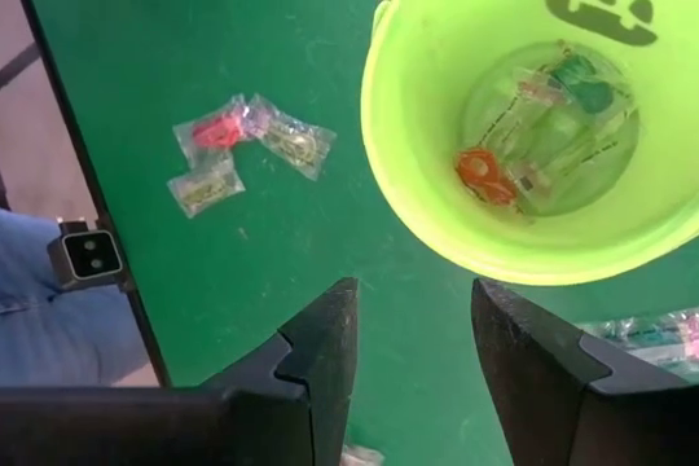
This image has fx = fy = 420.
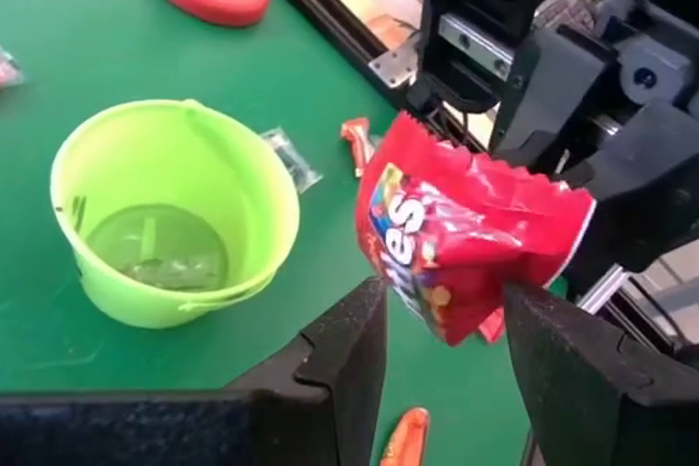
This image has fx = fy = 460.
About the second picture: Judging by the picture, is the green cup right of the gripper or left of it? left
